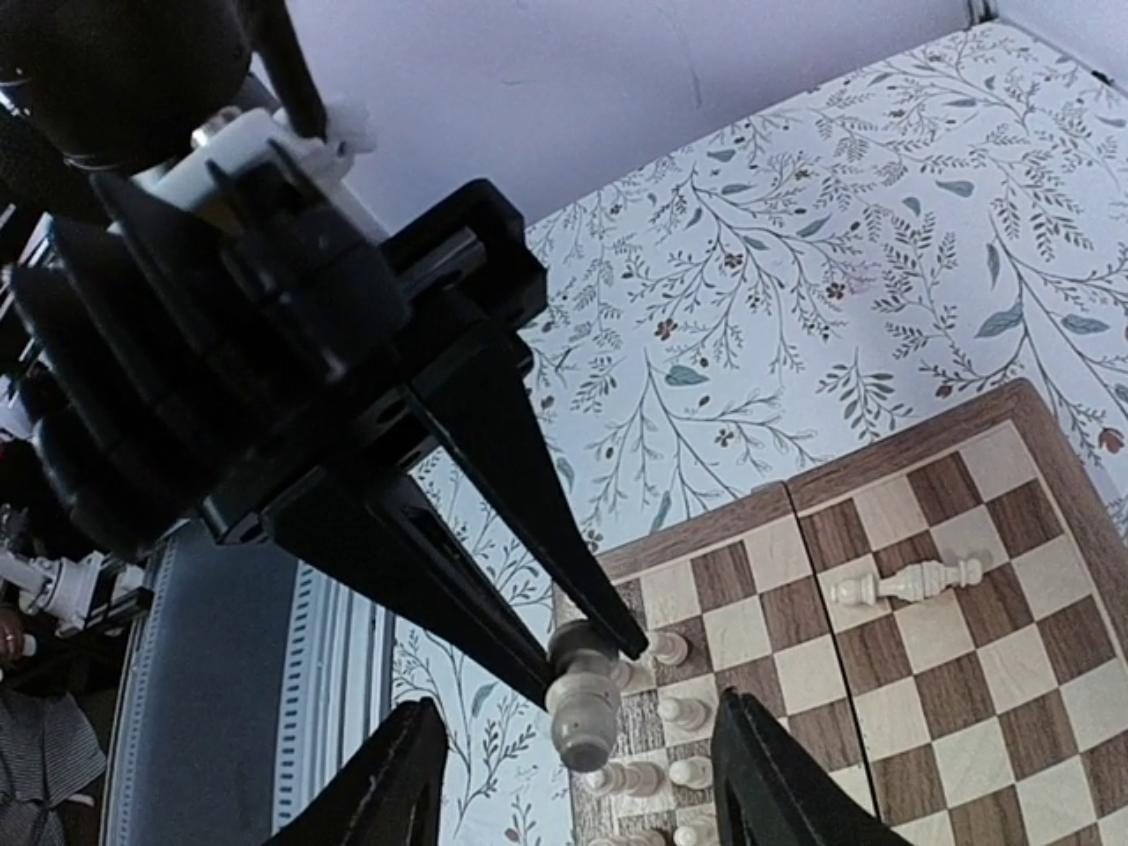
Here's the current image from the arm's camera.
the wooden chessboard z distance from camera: 18.1 cm
